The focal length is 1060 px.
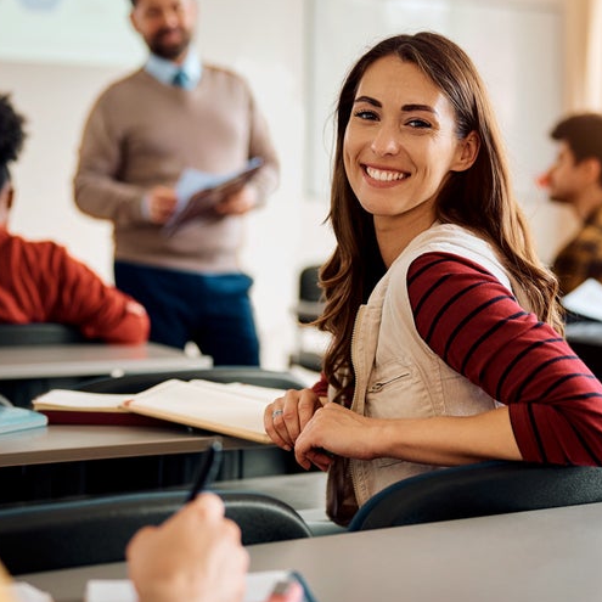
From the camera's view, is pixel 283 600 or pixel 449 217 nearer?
pixel 283 600

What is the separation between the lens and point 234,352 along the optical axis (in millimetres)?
3586

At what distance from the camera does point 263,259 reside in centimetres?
618

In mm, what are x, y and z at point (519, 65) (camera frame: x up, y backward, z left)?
(1570, -6984, -1457)

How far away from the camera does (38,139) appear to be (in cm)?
553

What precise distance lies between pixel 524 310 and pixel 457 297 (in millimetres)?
113

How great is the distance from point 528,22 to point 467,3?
49 centimetres

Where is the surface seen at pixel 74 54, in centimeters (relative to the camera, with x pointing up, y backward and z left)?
(128, -545, 117)

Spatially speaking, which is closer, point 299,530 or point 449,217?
point 299,530

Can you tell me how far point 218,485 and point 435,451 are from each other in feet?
2.60

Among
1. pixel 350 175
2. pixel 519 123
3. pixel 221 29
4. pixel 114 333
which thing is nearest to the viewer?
pixel 350 175

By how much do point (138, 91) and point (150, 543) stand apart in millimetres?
3009

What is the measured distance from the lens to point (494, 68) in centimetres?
690

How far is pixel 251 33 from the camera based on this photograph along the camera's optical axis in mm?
6006

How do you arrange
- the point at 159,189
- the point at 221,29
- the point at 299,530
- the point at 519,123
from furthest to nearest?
the point at 519,123, the point at 221,29, the point at 159,189, the point at 299,530

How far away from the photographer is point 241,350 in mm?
3595

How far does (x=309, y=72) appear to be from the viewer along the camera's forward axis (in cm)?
635

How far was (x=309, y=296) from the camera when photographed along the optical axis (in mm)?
4566

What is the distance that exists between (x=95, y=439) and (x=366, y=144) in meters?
0.65

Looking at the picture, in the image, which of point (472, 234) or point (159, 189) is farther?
point (159, 189)

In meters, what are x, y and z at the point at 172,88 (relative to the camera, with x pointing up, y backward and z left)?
(0.76, -3.75, 0.46)

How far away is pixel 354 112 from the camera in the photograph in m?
1.74

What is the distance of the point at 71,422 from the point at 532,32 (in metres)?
5.91
